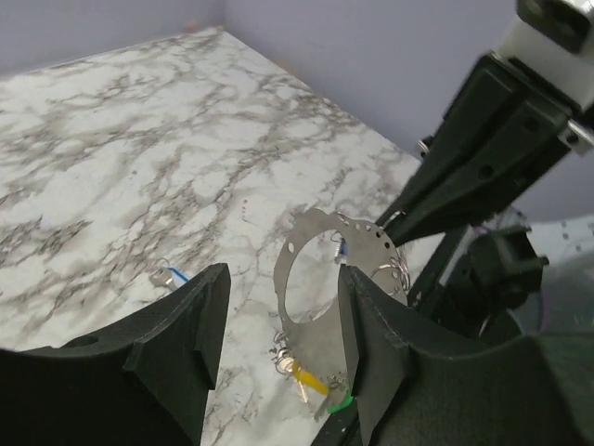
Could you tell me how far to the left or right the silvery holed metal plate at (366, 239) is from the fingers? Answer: Right 5.0 centimetres
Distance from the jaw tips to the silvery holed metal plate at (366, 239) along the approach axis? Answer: 6.5 centimetres
